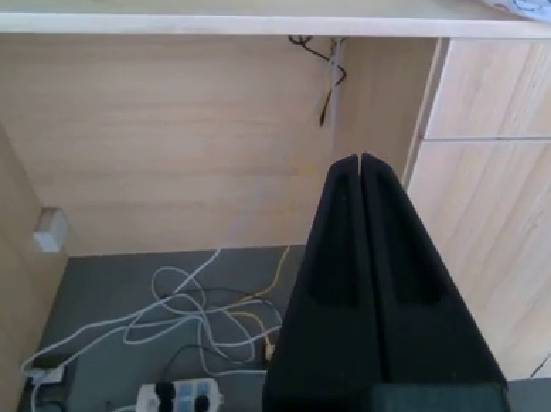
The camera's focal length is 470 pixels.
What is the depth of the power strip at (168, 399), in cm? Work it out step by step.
True size: about 18.5 cm
Edge pixels: (136, 399), (223, 399)
Apparent size = 223 - 136 = 87 px
Depth = focal length * true size / apparent size = 470 * 18.5 / 87 = 99.9 cm
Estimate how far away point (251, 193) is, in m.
1.217
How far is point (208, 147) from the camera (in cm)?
109.9
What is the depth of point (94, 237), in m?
1.255
